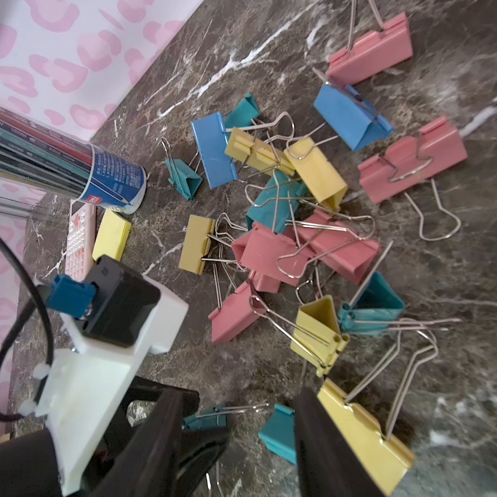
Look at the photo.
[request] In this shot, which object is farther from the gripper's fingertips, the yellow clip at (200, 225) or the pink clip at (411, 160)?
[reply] The yellow clip.
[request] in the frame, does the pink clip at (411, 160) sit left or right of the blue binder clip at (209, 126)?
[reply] Right.
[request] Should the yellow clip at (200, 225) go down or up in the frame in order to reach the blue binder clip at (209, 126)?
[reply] Up.
